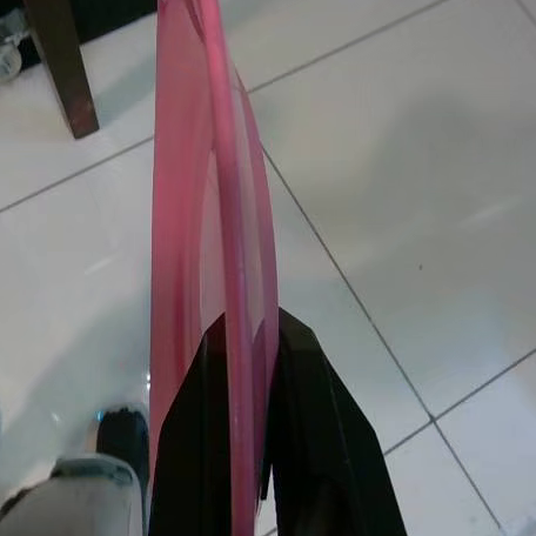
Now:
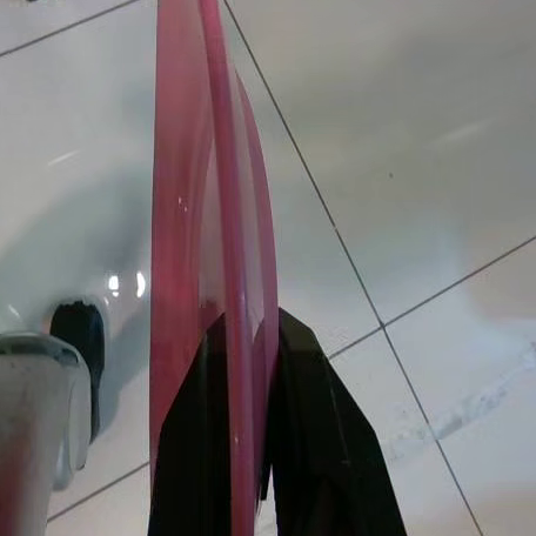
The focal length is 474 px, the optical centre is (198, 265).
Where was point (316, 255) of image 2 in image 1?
[355, 349]
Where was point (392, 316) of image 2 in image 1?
[441, 409]
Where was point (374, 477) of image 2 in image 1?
on the gripper
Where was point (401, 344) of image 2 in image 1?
[456, 439]
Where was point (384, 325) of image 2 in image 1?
[435, 418]
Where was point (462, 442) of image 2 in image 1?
out of view
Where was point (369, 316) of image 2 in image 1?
[418, 410]
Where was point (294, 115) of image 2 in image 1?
[319, 218]
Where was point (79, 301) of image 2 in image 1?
[124, 408]
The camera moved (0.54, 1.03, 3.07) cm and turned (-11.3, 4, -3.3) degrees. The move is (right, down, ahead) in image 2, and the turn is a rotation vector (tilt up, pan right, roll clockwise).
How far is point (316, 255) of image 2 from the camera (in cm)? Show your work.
In image 1: (355, 349)
Lens distortion: small
Corrected for the turn = (355, 349) rotated by (11.3, -4, 3.3) degrees = (314, 262)
Disparity in y = 262 − 255 = 7 px, too small to triangulate
Estimated depth ≈ 69.7 cm
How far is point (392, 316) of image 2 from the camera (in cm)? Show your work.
In image 1: (441, 409)
Lens distortion: small
Corrected for the turn = (441, 409) rotated by (11.3, -4, 3.3) degrees = (386, 320)
Disparity in x = 386 − 392 = -6 px, too small to triangulate
Estimated depth ≈ 70.2 cm
